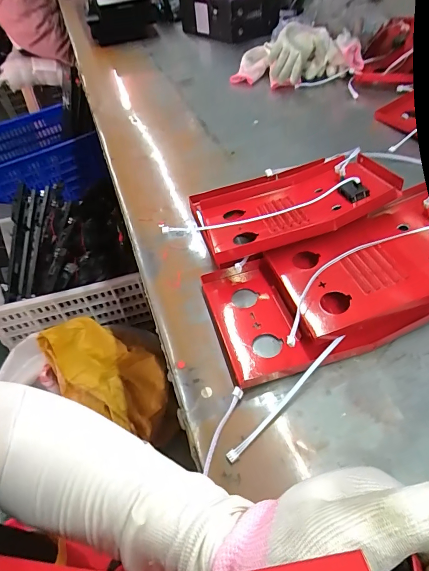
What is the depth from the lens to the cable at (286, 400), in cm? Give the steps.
Edge pixels: (345, 337), (228, 461)
True size parallel to the image plane ~ 15.9 cm
Size in pixels = sqrt((345 - 228)**2 + (461 - 337)**2) = 170 px
Focal length ~ 370 px
Depth = focal length * true size / size in pixels = 370 * 15.9 / 170 = 34.6 cm
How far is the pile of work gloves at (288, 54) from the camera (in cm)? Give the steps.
Edge pixels: (229, 78), (361, 46)
True size parallel to the image plane ~ 29.5 cm
Size in pixels = sqrt((361 - 229)**2 + (78 - 46)**2) = 136 px
Depth = focal length * true size / size in pixels = 370 * 29.5 / 136 = 80.3 cm
